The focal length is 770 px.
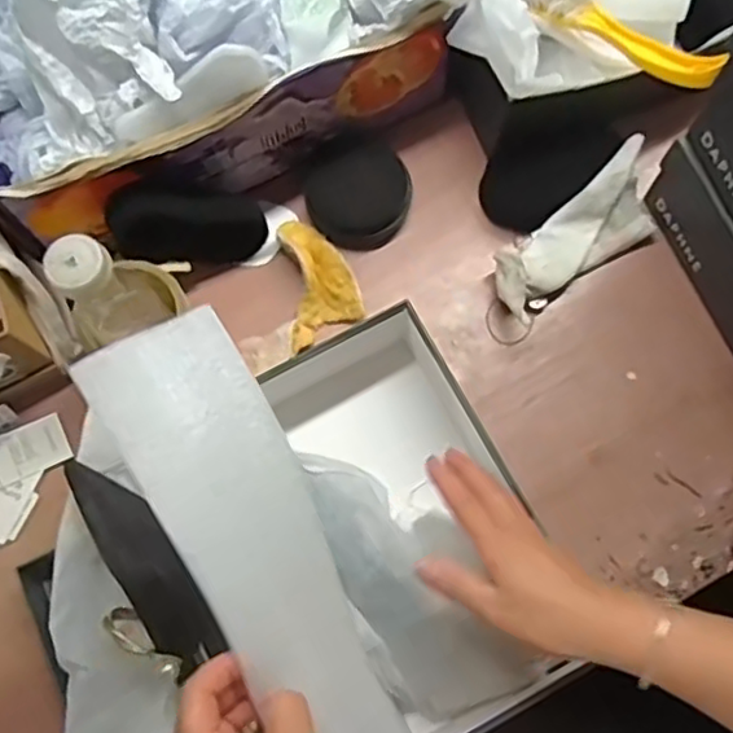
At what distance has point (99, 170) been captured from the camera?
0.570 metres

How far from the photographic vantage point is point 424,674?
0.565 m

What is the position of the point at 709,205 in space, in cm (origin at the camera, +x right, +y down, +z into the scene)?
(27.3, -12.8, 61.2)

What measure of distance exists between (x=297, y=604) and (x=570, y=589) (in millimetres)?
160

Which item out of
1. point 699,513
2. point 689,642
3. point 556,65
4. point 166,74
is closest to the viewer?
point 689,642

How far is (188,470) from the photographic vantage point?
403 millimetres

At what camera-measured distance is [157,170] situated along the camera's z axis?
599 millimetres

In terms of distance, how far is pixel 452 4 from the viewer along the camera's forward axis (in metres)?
0.576

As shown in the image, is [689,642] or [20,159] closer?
[689,642]

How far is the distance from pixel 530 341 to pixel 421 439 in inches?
5.20

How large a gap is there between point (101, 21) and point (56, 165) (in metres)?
0.106

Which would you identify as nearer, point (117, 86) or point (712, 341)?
point (117, 86)

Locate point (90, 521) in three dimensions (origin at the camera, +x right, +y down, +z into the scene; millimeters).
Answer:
(-201, 113, 557)

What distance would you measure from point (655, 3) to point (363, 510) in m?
0.523

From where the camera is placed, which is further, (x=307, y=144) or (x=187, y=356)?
(x=307, y=144)

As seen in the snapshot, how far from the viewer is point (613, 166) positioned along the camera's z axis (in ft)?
2.196

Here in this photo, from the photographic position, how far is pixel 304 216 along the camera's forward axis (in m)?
0.698

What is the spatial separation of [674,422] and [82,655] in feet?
1.669

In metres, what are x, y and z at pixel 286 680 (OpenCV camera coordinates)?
(-0.042, 0.167, 0.400)

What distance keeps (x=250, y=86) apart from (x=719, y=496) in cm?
49.6

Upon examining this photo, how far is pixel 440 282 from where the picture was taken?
0.694 metres

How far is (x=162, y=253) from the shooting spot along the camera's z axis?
2.153 feet

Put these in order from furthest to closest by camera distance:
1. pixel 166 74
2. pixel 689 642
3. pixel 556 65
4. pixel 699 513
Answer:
pixel 556 65
pixel 699 513
pixel 166 74
pixel 689 642
